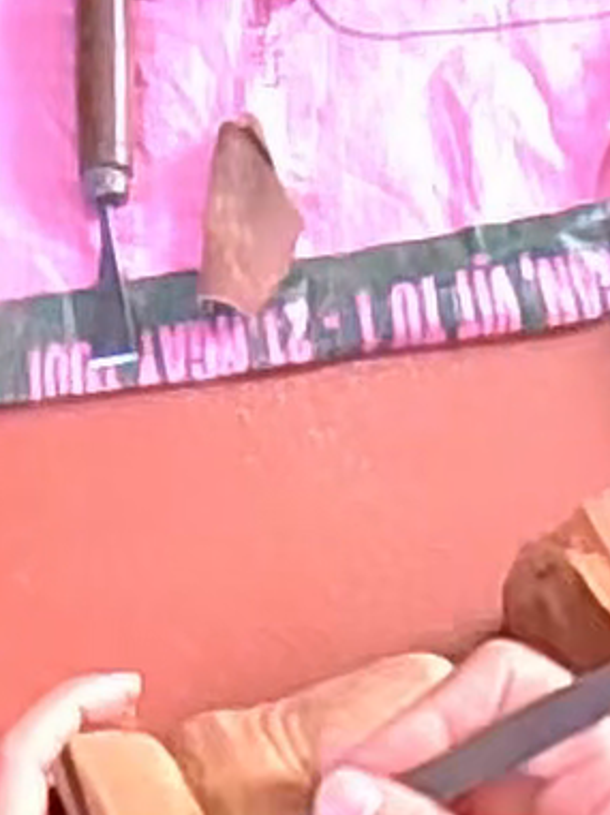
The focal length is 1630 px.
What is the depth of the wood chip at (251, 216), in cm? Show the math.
Edge pixels: (255, 120), (226, 310)
Real span: about 6.7 cm
Span in the image = sqrt((255 - 226)^2 + (310 - 120)^2) = 192 px
Distance from the camera = focal length * real span / span in the image = 1630 * 6.7 / 192 = 56.9 cm
